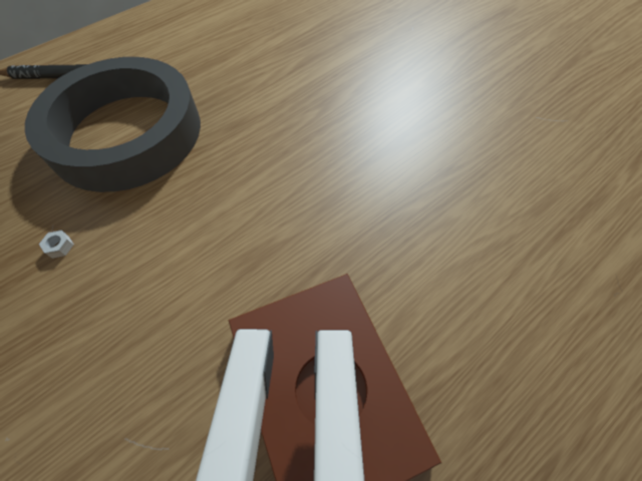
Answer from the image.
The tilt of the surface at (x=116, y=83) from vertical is 0°.
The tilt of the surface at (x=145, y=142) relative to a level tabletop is 1°.
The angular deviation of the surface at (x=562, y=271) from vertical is 90°.
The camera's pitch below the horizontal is 60°.
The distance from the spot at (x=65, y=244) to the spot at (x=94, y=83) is 123 mm.
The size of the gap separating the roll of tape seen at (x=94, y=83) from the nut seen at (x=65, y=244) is 33 mm.
